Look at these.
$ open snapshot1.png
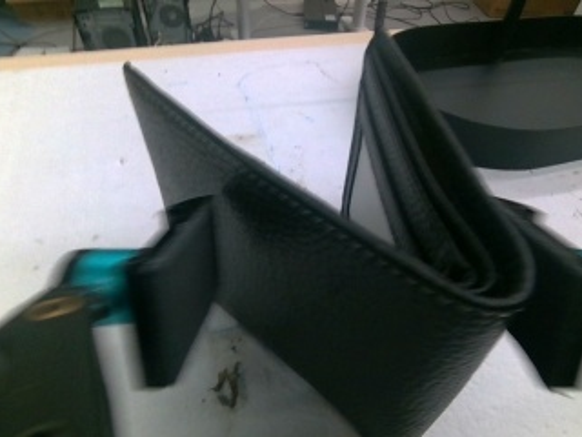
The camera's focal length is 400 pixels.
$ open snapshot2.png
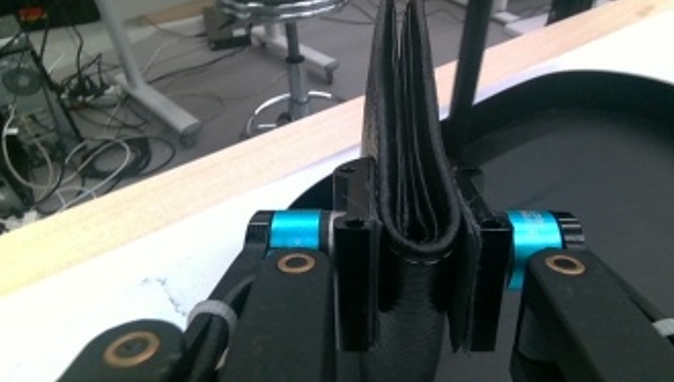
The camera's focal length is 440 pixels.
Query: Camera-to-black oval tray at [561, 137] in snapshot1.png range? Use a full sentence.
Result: Judging by eye, the black oval tray at [561, 137] in snapshot1.png is 22.5 centimetres from the camera.
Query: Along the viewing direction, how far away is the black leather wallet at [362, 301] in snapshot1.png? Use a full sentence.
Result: Measured from the camera, the black leather wallet at [362, 301] in snapshot1.png is 7.6 centimetres away.
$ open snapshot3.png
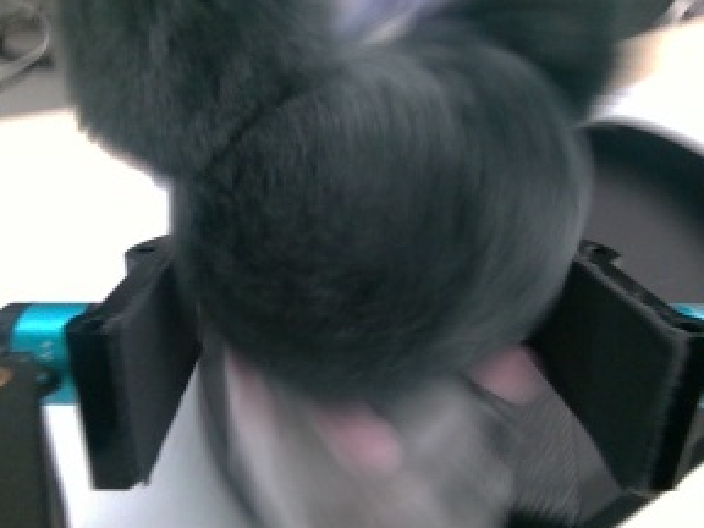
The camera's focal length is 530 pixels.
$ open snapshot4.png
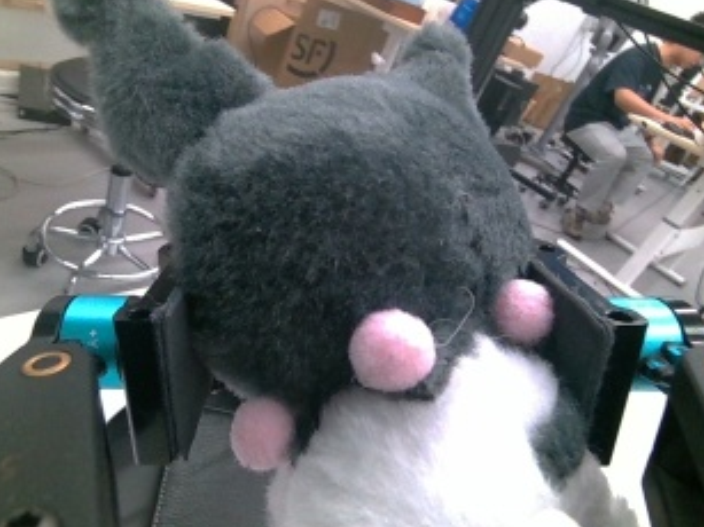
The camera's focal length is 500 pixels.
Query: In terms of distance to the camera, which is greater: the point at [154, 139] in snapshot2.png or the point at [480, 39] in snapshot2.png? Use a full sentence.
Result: In terms of distance to the camera, between the point at [154, 139] in snapshot2.png and the point at [480, 39] in snapshot2.png the larger belongs to the point at [154, 139] in snapshot2.png.
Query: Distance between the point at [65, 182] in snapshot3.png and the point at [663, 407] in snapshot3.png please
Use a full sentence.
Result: Measured point to point, the point at [65, 182] in snapshot3.png and the point at [663, 407] in snapshot3.png are 23.0 centimetres apart.
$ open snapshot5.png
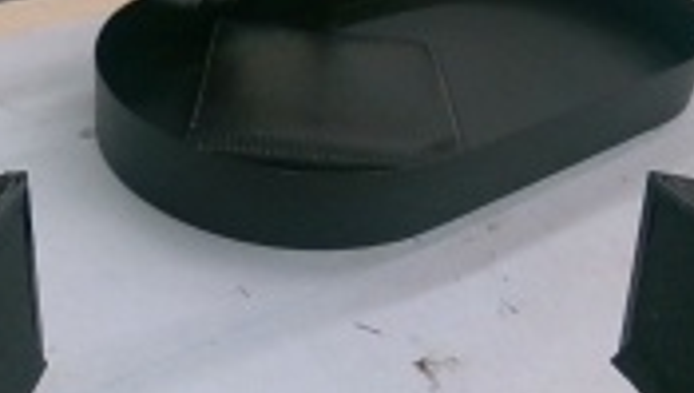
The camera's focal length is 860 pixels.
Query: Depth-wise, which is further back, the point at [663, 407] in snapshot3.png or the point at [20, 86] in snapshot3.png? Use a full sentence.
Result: Of the point at [663, 407] in snapshot3.png and the point at [20, 86] in snapshot3.png, the more distant from the viewpoint is the point at [20, 86] in snapshot3.png.
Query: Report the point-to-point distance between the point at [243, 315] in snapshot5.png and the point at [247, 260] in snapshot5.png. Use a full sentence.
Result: The distance from the point at [243, 315] in snapshot5.png to the point at [247, 260] in snapshot5.png is 2.5 centimetres.
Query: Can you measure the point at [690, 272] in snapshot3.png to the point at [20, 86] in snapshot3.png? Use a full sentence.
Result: The actual distance between the point at [690, 272] in snapshot3.png and the point at [20, 86] in snapshot3.png is close to 126.6 centimetres.
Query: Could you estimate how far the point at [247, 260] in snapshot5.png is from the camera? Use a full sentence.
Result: The distance between the camera and the point at [247, 260] in snapshot5.png comes out to 27.1 centimetres.
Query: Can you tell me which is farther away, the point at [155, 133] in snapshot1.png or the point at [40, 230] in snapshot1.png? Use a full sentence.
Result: Seen from the camera, of the point at [155, 133] in snapshot1.png and the point at [40, 230] in snapshot1.png the further one is the point at [40, 230] in snapshot1.png.
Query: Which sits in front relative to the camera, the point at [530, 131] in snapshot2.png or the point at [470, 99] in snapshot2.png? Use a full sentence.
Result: Between the point at [530, 131] in snapshot2.png and the point at [470, 99] in snapshot2.png, the one more in the foreground is the point at [470, 99] in snapshot2.png.
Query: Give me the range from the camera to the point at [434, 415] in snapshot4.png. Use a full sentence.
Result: The estimated depth of the point at [434, 415] in snapshot4.png from the camera is 7.3 centimetres.
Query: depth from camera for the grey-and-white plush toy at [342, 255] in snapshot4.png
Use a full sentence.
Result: Relative to the camera, the grey-and-white plush toy at [342, 255] in snapshot4.png sits at a depth of 7.8 centimetres.
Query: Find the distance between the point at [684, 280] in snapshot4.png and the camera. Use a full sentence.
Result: The distance from the camera to the point at [684, 280] in snapshot4.png is 291.1 centimetres.
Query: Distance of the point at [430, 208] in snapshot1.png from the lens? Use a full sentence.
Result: The distance between the lens and the point at [430, 208] in snapshot1.png is 8.7 centimetres.
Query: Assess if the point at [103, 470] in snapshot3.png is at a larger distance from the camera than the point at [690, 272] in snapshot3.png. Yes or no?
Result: no
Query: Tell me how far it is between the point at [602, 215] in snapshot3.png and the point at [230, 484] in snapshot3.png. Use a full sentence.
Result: From the point at [602, 215] in snapshot3.png to the point at [230, 484] in snapshot3.png it is 22.8 centimetres.
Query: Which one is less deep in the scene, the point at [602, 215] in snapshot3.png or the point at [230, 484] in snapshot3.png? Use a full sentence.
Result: Of the point at [602, 215] in snapshot3.png and the point at [230, 484] in snapshot3.png, the shallower in depth is the point at [230, 484] in snapshot3.png.
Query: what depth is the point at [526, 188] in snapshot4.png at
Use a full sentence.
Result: Looking through the camera, the point at [526, 188] in snapshot4.png is about 348.8 centimetres away.
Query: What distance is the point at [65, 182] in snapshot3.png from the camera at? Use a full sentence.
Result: The point at [65, 182] in snapshot3.png lies at roughly 22.3 centimetres from the camera.
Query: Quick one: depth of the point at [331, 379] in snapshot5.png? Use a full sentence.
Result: The point at [331, 379] in snapshot5.png appears at a camera distance of 23.4 centimetres.
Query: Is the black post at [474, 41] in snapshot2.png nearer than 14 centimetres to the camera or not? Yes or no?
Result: no
